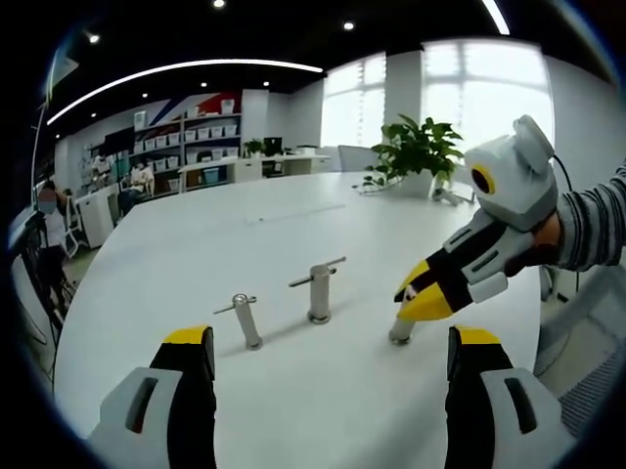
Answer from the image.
Quick one: depth of the spot at (326, 123)?
roughly 395 cm
how far away is the spot at (304, 383) from the camera in this shot
roughly 15 cm
Which lies at the greater depth: the spot at (217, 92) or the spot at (484, 286)?
the spot at (217, 92)
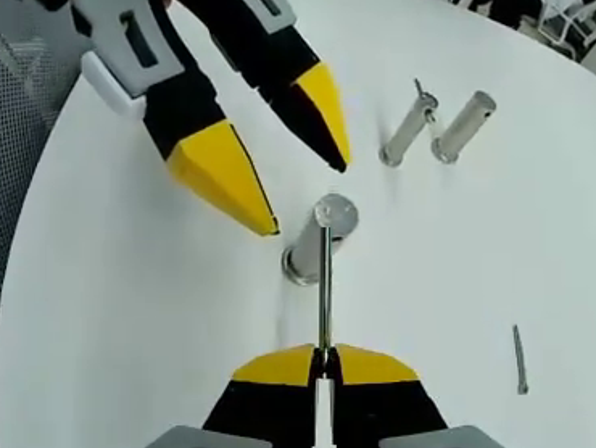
Quick one: depth of the spot at (377, 361)?
roughly 10 cm
how far away is the spot at (128, 408) from the camera in this shot
roughly 14 cm
Which lies at the greater depth: the spot at (369, 89) or the spot at (139, 371)?
the spot at (369, 89)
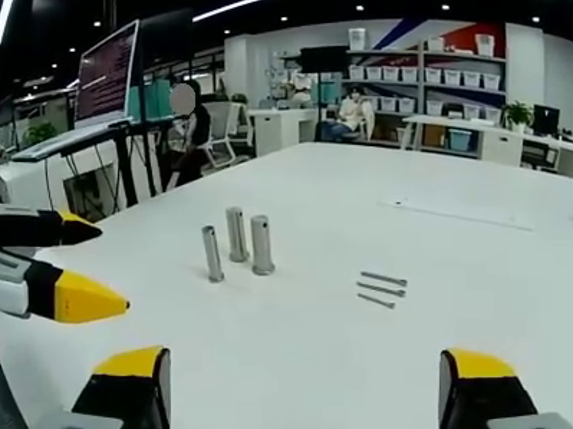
Quick one: depth of the spot at (65, 291)?
roughly 14 cm
how far away is the spot at (332, 290) from the camera in this shot
roughly 30 cm
Which lies at the greater depth: the spot at (49, 273) or the spot at (422, 45)?
the spot at (422, 45)
